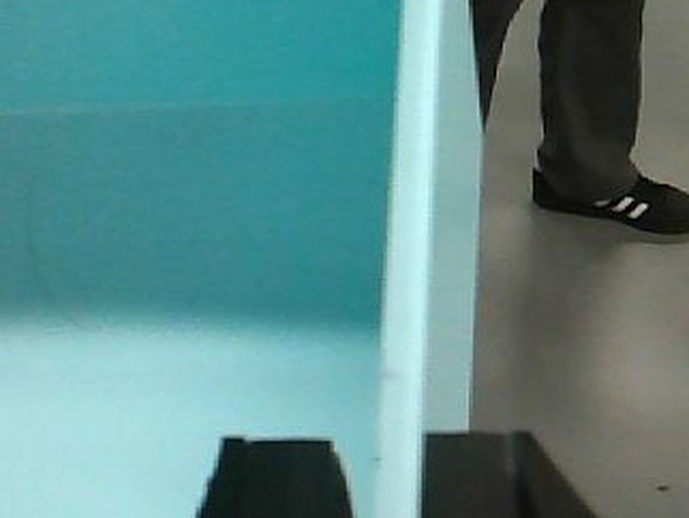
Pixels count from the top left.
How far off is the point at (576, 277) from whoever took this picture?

Roughly 67.5 in.

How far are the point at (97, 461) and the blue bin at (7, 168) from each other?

Around 2.8 in, point to point.

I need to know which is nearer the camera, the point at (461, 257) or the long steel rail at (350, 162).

I can't find the long steel rail in this picture.

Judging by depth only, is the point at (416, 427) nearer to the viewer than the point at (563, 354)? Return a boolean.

True

